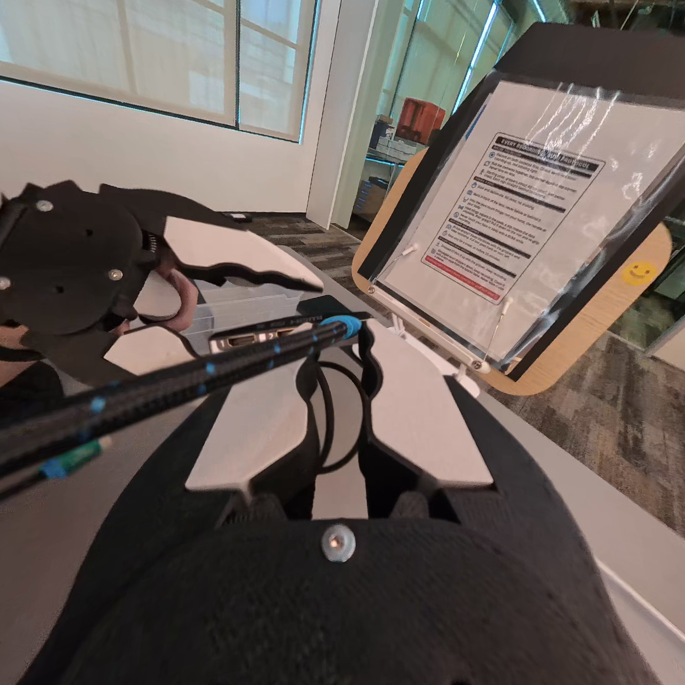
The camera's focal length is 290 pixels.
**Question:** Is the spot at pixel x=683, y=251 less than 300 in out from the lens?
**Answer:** Yes

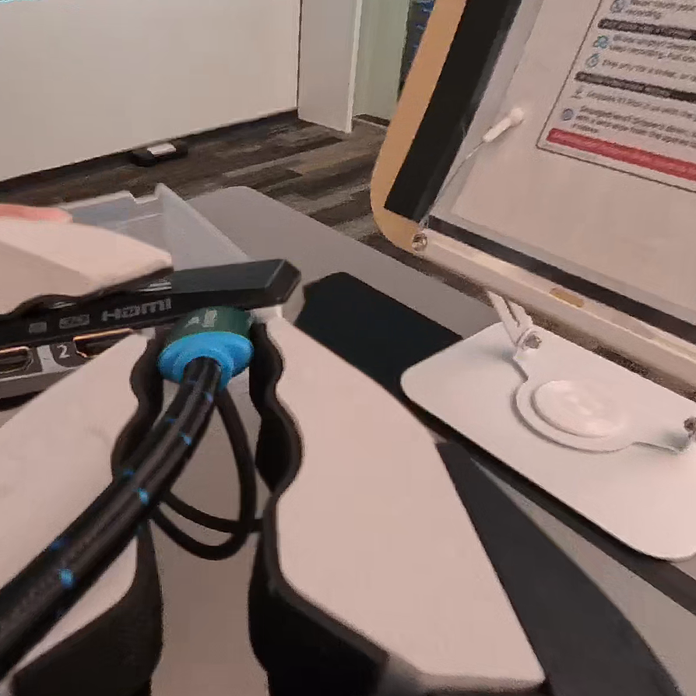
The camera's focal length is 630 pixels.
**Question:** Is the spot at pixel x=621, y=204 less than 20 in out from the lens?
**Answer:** Yes

